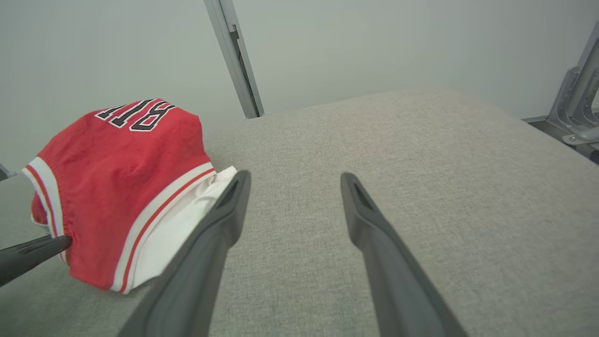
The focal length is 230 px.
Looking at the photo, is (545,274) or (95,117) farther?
(95,117)

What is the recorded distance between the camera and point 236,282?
176mm

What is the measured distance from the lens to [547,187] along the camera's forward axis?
197mm

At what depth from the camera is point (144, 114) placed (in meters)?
0.245

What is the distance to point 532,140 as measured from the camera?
0.255 meters

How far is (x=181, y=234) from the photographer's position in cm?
20.1

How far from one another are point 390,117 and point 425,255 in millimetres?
221

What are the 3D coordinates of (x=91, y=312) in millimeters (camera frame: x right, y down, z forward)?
(-169, 120, 175)

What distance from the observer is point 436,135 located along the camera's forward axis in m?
0.282

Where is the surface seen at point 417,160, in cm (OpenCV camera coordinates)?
(12.9, -0.6, 24.9)

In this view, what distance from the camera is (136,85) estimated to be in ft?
2.163

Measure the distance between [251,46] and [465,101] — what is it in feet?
1.719

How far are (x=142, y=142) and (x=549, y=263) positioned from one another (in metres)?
0.349

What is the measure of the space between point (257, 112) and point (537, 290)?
71.8cm

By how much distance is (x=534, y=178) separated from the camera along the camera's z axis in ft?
0.681

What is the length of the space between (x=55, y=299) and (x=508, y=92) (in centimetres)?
106.8

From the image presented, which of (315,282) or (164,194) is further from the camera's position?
(164,194)

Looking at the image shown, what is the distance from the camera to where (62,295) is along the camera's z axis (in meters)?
0.190

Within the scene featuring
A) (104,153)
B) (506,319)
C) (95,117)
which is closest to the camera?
(506,319)

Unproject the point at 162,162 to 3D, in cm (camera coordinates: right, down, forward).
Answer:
(-13.4, -0.4, 22.2)

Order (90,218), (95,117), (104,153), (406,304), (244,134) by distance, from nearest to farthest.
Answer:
(406,304) < (90,218) < (104,153) < (95,117) < (244,134)

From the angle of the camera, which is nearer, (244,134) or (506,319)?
(506,319)

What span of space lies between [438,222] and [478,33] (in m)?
0.692
